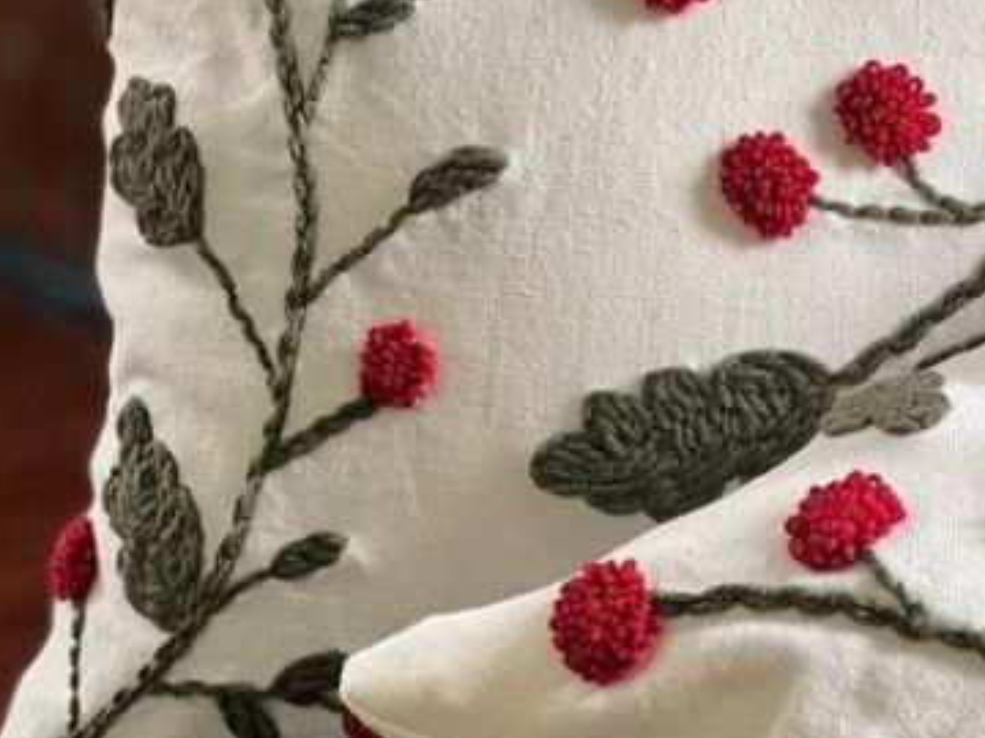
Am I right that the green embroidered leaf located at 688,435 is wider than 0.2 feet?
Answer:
no
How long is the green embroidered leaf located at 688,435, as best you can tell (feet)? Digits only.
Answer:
0.3
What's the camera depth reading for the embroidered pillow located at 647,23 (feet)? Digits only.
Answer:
4.8
